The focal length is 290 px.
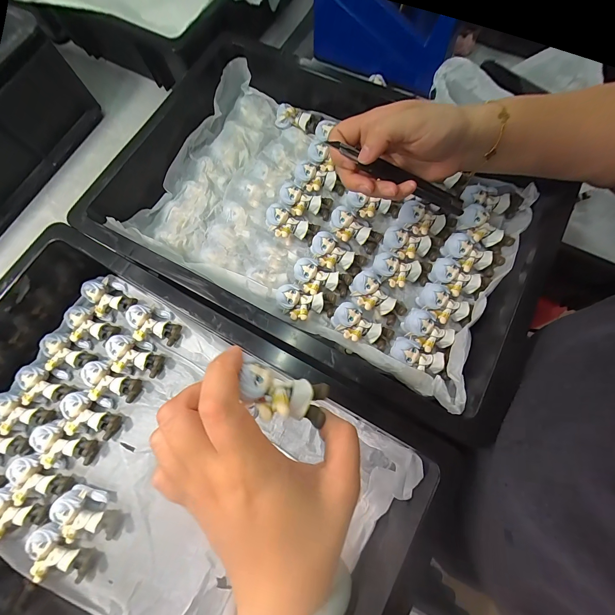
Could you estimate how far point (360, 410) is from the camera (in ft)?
0.782

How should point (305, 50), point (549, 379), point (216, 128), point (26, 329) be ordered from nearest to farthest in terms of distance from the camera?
point (549, 379) → point (26, 329) → point (216, 128) → point (305, 50)

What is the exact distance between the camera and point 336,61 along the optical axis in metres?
0.408

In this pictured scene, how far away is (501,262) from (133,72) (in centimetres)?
59.8

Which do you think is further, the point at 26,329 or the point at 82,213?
the point at 26,329

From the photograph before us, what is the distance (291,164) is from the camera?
38.0 cm

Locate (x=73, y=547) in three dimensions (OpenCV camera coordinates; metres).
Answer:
(-0.229, 0.234, 0.286)

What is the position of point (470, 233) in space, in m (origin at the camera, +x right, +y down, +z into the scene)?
(0.178, -0.081, 0.319)

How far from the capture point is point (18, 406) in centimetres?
31.0

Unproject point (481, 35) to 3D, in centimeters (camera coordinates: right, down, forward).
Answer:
(25.3, -39.5, 42.5)

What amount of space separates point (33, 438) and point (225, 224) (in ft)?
0.983

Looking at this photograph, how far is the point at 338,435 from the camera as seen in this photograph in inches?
6.32

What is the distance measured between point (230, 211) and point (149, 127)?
4.62 inches

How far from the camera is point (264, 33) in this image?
42.6cm

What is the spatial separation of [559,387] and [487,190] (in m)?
0.235

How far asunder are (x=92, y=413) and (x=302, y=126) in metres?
0.420

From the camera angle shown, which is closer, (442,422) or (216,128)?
(442,422)

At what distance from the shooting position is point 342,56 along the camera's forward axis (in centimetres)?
38.3

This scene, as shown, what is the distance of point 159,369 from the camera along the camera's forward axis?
13.06 inches

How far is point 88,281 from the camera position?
0.336 meters

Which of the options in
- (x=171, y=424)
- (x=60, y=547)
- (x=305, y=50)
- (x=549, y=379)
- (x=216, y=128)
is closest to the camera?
(x=171, y=424)

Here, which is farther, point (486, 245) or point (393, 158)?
point (486, 245)

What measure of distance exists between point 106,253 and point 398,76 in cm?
40.2
